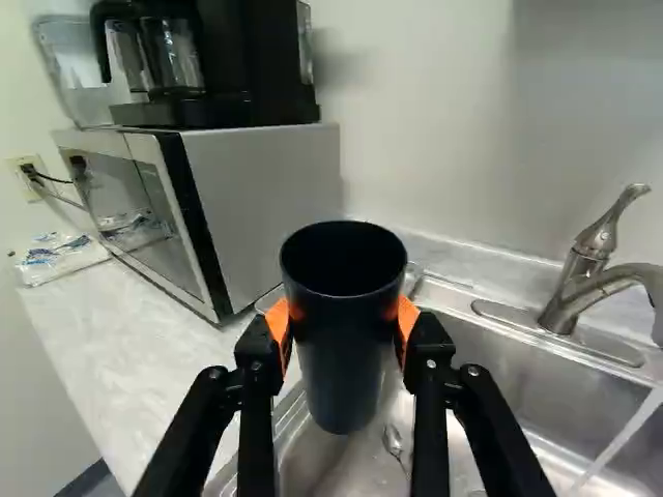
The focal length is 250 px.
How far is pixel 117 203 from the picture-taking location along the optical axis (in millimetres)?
447

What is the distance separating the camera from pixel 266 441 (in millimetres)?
92

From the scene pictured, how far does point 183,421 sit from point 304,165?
1.500 feet

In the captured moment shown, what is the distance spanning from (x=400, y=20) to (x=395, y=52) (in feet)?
0.16

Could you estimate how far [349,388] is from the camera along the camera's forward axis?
170mm

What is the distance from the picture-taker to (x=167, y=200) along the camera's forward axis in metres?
0.32

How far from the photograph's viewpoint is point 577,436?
0.42 metres

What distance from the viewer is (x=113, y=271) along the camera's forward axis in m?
0.61

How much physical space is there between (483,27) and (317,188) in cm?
39.4

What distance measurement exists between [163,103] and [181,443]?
1.356 feet

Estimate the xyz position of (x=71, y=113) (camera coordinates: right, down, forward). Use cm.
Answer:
(-53.9, -29.3, 47.6)

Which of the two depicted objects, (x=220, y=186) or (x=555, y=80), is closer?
(x=220, y=186)

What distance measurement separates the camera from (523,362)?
1.428ft

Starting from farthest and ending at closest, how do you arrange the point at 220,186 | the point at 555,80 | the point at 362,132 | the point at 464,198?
the point at 362,132 > the point at 464,198 > the point at 555,80 > the point at 220,186

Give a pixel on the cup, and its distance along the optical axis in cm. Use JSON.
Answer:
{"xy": [344, 347], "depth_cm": 14.3}

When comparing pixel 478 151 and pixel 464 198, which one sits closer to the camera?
pixel 478 151

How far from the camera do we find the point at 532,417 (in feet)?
1.48

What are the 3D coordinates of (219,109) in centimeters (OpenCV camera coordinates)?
(-17.3, -21.4, 35.0)

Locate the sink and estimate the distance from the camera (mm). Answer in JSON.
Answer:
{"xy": [530, 415], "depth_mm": 454}
